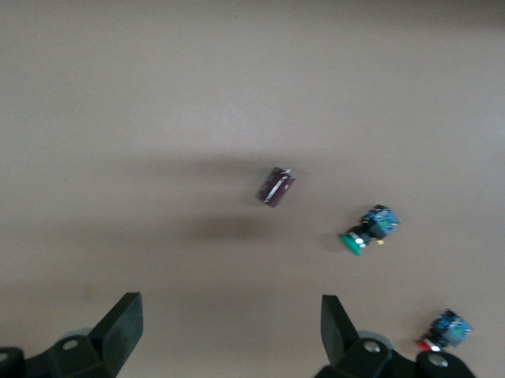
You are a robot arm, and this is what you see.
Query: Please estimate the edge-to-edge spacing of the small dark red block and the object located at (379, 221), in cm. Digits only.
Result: 10.6
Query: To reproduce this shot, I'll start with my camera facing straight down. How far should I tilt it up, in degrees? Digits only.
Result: 10
